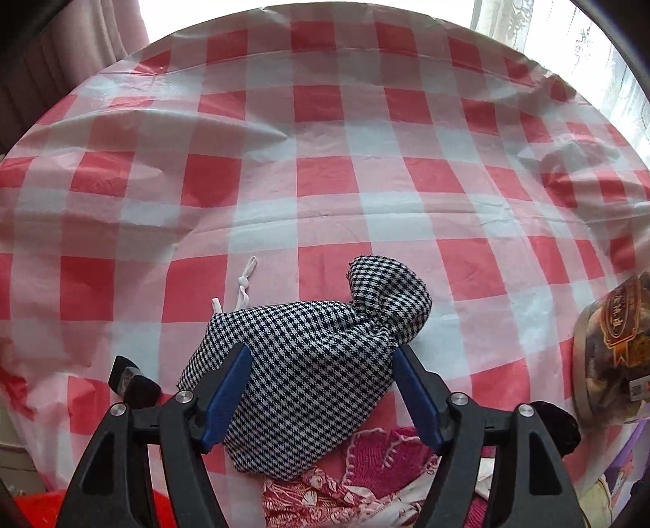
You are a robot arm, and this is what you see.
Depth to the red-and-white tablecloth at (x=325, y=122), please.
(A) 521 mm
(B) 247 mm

B

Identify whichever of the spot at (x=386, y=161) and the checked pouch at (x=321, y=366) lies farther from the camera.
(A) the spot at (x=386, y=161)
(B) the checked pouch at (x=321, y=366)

A

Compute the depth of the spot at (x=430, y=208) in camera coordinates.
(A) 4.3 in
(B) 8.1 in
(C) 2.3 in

B

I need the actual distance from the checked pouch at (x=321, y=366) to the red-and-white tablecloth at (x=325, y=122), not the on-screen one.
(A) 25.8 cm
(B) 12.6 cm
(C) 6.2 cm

A

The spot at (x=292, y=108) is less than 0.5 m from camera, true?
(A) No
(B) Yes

B

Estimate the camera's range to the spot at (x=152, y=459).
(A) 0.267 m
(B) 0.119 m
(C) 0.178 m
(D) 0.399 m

B

